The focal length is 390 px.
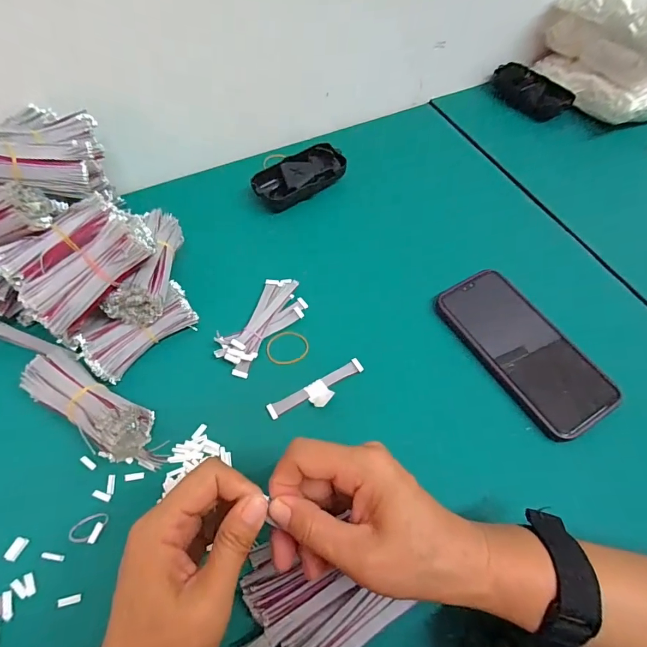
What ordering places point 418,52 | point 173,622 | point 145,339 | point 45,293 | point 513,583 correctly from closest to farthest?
point 173,622, point 513,583, point 45,293, point 145,339, point 418,52

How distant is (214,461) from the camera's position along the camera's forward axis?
0.22 meters

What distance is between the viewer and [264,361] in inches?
13.80

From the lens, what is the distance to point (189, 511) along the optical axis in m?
0.20

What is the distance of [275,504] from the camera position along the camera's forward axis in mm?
217

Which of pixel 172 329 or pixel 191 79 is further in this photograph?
pixel 191 79

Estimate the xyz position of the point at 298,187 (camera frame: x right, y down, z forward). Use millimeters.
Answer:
(-29, -156, 450)

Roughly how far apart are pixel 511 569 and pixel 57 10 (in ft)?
1.84

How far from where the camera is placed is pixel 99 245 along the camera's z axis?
0.963ft

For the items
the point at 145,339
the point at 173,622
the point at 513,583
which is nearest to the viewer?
the point at 173,622

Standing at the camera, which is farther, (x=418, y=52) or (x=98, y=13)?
(x=418, y=52)

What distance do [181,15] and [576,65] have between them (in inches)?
20.48

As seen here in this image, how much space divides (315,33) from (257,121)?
0.12m

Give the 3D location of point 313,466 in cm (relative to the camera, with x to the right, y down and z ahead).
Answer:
(-0.5, 7.7, 21.0)

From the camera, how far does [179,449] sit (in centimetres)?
31.0

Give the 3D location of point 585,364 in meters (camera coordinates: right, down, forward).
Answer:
(0.224, 0.035, 0.337)

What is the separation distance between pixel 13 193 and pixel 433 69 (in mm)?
505

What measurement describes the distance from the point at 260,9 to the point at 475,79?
1.028ft

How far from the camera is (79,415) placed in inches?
11.59

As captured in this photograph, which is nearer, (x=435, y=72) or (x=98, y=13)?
(x=98, y=13)

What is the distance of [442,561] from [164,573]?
13.7 cm

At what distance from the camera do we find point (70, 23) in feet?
1.21

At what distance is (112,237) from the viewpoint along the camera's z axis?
0.29 metres
